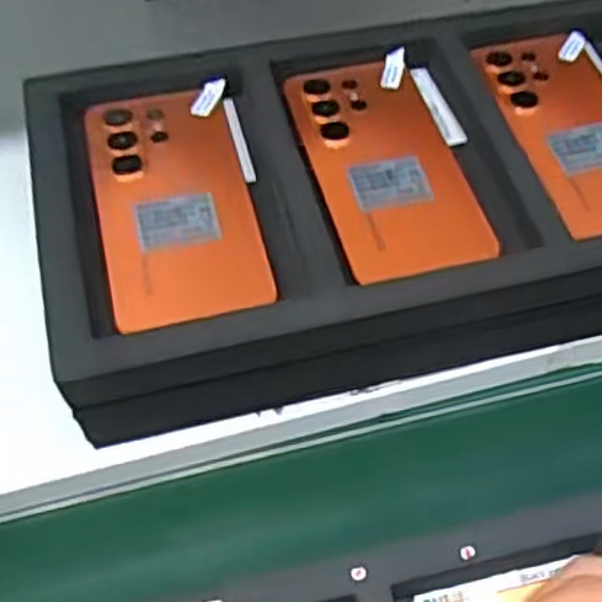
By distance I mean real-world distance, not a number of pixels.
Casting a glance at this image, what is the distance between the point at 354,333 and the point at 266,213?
0.085 meters

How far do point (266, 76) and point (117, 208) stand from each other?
0.123 meters

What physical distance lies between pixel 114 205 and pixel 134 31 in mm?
279

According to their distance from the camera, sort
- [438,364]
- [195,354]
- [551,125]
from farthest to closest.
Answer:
1. [551,125]
2. [438,364]
3. [195,354]

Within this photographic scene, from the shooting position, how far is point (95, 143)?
0.492 meters

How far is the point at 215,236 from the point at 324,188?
0.213ft

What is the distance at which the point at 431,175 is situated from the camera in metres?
0.465

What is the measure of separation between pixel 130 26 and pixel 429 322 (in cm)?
39.3

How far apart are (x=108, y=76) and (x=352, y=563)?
33.4 centimetres

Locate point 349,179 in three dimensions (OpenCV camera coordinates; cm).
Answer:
(2.7, -6.4, 46.6)

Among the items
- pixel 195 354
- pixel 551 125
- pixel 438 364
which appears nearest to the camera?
pixel 195 354

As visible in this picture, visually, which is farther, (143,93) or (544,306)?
(143,93)

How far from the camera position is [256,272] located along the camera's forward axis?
0.427m

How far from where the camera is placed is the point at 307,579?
353mm

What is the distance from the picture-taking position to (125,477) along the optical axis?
423 millimetres

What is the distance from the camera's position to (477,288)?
415 millimetres

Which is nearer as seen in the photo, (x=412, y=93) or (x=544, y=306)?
(x=544, y=306)

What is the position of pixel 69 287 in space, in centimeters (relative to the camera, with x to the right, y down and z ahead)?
(-10.6, -0.5, 41.2)

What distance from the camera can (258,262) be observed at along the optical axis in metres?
0.432

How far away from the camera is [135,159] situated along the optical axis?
0.483 m

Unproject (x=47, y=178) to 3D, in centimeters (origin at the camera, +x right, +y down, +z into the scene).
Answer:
(-12.6, -6.0, 46.0)

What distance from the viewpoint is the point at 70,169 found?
0.469m

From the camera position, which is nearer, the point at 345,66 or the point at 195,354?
the point at 195,354
